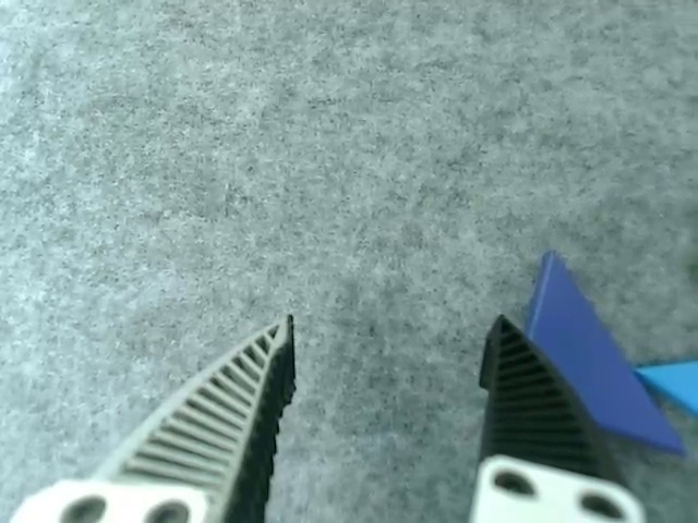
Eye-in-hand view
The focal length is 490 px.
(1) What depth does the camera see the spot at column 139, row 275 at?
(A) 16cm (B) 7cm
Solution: A
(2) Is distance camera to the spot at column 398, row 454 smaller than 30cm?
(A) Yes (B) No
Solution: A
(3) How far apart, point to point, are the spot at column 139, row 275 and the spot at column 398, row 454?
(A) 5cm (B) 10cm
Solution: B
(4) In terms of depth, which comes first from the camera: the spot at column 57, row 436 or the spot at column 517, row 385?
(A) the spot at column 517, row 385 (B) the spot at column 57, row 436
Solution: A
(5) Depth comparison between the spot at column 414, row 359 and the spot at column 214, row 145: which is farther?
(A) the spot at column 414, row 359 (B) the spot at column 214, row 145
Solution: B
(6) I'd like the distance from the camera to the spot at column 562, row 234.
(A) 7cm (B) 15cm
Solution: B
